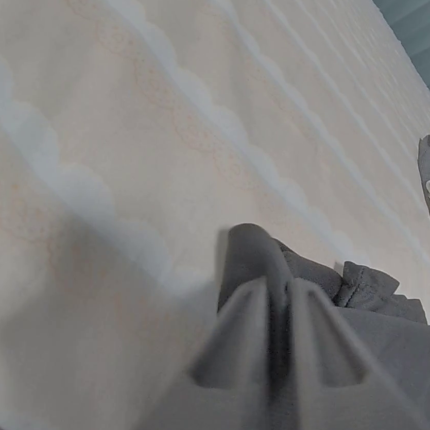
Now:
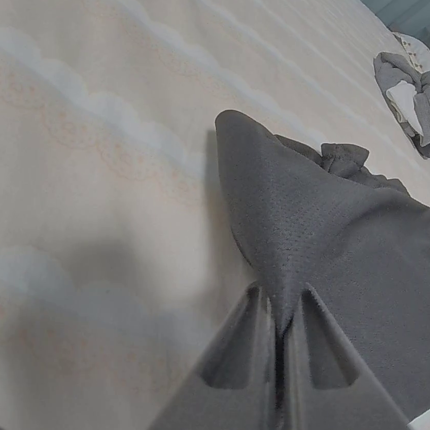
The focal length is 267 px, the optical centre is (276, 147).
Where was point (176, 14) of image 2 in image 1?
[212, 62]
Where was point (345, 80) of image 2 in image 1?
[388, 166]
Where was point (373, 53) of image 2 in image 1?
[420, 134]
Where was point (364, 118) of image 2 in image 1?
[398, 216]
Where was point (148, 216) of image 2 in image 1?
[97, 348]
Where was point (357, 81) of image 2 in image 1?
[399, 168]
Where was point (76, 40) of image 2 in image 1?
[67, 79]
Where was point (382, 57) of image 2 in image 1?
[429, 140]
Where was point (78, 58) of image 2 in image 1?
[60, 106]
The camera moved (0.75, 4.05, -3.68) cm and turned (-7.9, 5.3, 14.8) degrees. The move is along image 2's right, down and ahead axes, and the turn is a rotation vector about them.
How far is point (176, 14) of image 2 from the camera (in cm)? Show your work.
Same point in image 1: (212, 62)
Lens distortion: too large to triangulate
Estimated depth ≈ 17.7 cm
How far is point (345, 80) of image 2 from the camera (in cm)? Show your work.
Same point in image 1: (388, 166)
Lens distortion: too large to triangulate
Estimated depth ≈ 34.9 cm
